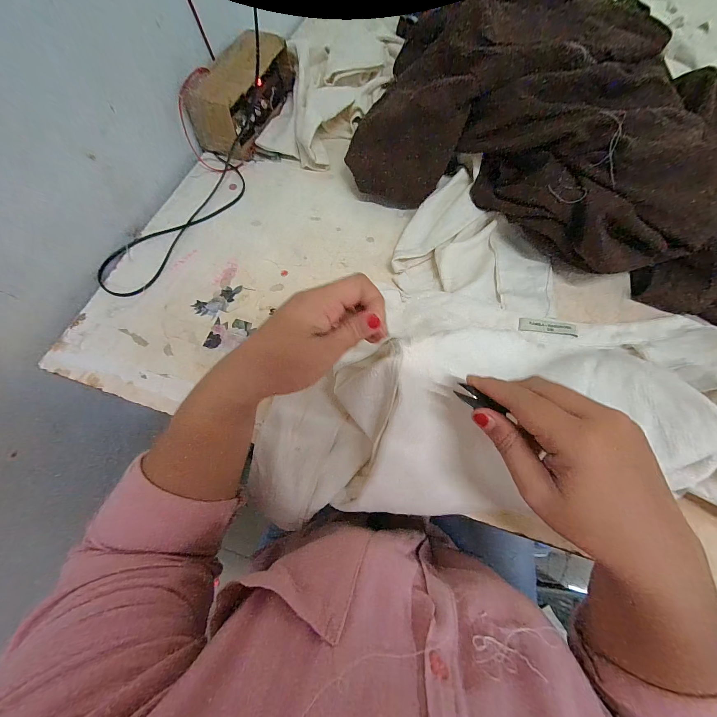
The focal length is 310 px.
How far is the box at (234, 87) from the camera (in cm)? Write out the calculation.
Edge pixels: (274, 33), (202, 149)
Real size ≈ 20.9 cm
Size in the image = √((274 − 202)² + (149 − 33)²) = 137 px
Distance = focal length × real size ÷ size in the image = 310 × 20.9 ÷ 137 = 47.3 cm
